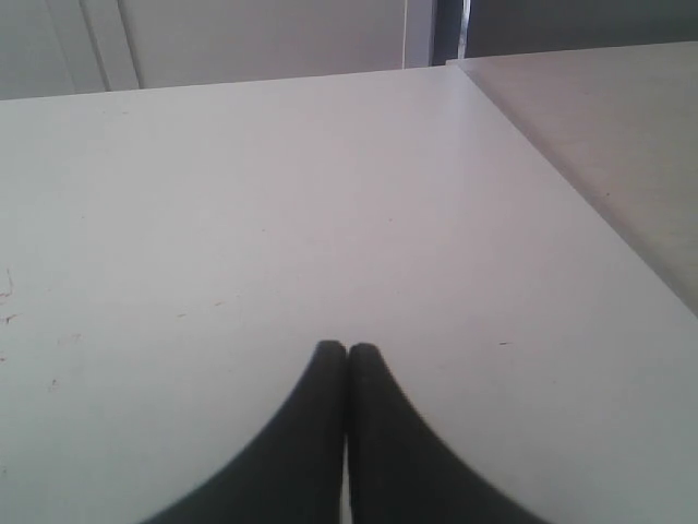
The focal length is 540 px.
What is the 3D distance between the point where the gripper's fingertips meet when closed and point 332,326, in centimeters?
23.5

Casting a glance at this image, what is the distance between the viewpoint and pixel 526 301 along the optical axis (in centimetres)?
36.4

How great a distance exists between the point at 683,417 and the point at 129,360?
0.320 meters

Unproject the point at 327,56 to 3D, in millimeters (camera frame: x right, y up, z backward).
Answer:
(-38, 355, -1041)

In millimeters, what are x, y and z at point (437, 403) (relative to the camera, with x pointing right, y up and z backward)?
(50, -91, -301)

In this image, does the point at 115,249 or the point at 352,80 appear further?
the point at 352,80

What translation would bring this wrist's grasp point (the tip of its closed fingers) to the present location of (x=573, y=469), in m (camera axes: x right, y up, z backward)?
(0.111, -0.081, -0.147)

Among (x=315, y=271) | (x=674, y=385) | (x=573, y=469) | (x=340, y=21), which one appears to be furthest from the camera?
(x=340, y=21)

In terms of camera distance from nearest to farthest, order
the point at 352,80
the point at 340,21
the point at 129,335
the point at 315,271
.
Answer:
the point at 129,335
the point at 315,271
the point at 352,80
the point at 340,21

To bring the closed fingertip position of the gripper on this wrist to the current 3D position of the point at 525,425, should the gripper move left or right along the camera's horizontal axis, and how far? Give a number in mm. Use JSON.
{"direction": "right", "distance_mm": 95}

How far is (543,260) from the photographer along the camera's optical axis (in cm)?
39.8

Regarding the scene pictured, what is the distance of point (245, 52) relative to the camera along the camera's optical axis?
1.047 m

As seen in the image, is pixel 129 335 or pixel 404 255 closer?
pixel 129 335

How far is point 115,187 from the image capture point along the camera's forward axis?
51.2 centimetres

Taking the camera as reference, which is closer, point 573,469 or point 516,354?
point 573,469

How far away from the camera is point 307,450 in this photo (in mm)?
75

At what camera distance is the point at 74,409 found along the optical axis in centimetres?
31.2

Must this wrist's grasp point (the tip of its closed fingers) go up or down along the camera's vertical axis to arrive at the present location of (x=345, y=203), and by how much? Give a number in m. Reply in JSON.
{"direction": "up", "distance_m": 0.064}

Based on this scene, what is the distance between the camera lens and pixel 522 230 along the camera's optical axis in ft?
1.404

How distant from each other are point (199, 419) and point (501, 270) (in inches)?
8.96

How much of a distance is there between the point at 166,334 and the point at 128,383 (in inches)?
1.63

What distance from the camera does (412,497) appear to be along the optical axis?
0.209ft

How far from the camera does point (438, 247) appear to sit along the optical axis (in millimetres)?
416

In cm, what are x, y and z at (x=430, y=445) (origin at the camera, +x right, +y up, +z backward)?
(1.2, -2.9, -7.7)

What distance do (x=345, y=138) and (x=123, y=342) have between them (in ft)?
1.044

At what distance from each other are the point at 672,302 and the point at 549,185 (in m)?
0.157

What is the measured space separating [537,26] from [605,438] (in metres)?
0.810
